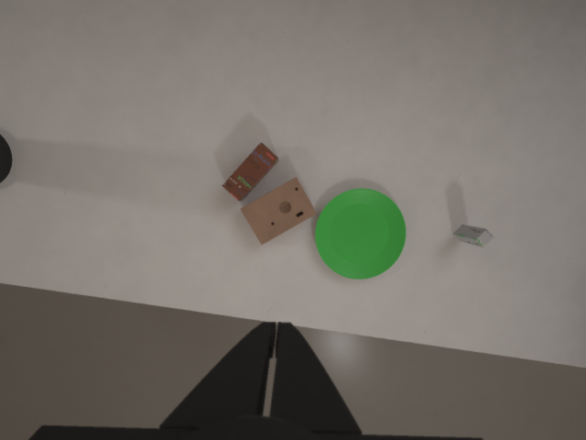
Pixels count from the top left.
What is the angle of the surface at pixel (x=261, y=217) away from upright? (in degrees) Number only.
90
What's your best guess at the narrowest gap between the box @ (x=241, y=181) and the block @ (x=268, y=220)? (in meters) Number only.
0.009
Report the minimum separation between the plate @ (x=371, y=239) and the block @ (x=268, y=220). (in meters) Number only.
0.007
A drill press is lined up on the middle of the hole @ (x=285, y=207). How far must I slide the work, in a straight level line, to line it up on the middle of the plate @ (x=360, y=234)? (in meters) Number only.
0.122
